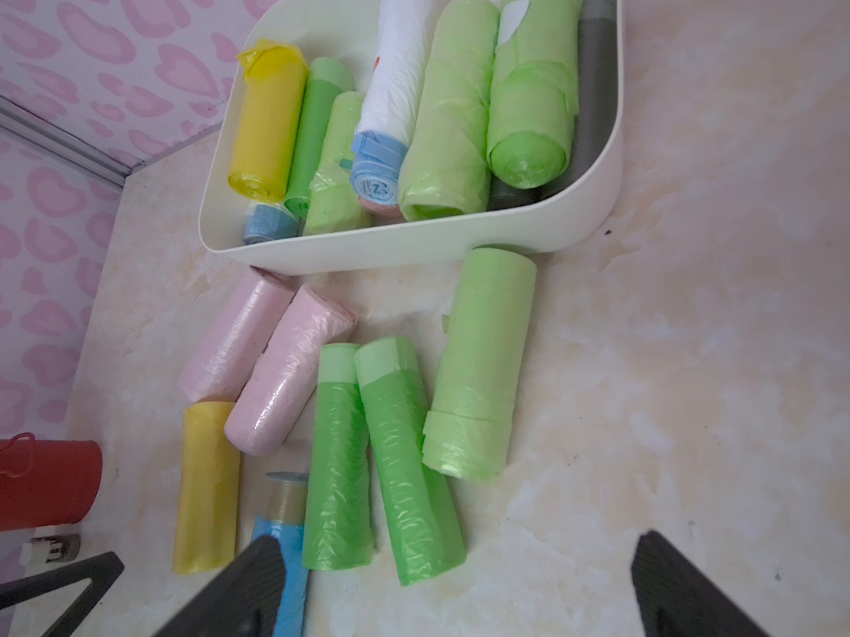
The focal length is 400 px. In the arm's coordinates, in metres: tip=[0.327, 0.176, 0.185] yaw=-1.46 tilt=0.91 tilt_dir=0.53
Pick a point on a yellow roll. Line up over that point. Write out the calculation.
Yellow roll: pixel (274, 64)
Where the gripper would land: (585, 513)
Offset right in the picture ~ -0.222 m
Offset up in the picture ~ 0.351 m
Picture right, in the arm's axes = (cos(yaw), sin(yaw)) = (cos(-1.46), sin(-1.46)) = (0.111, -0.994)
Picture up, in the arm's axes = (-sin(yaw), cos(yaw)) = (0.994, 0.111)
Move = offset right * picture right + offset up * picture up = -0.222 * (0.111, -0.994) + 0.351 * (0.994, 0.111) = (0.324, 0.260) m
Target = tip + move = (0.327, 0.176) + (0.324, 0.260) = (0.651, 0.436) m
Length of the move = sqrt(0.324**2 + 0.260**2) = 0.415 m
Lined up before the move (within 0.02 m)? 0.415 >= 0.02, so no
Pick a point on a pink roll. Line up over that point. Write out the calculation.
Pink roll: pixel (219, 369)
Where the gripper would land: (585, 513)
Offset right in the picture ~ -0.300 m
Offset up in the picture ~ 0.103 m
Picture right, in the arm's axes = (cos(yaw), sin(yaw)) = (cos(-1.46), sin(-1.46)) = (0.111, -0.994)
Picture up, in the arm's axes = (-sin(yaw), cos(yaw)) = (0.994, 0.111)
Move = offset right * picture right + offset up * picture up = -0.300 * (0.111, -0.994) + 0.103 * (0.994, 0.111) = (0.069, 0.310) m
Target = tip + move = (0.327, 0.176) + (0.069, 0.310) = (0.396, 0.486) m
Length of the move = sqrt(0.069**2 + 0.310**2) = 0.318 m
Lined up before the move (within 0.02 m)? 0.318 >= 0.02, so no
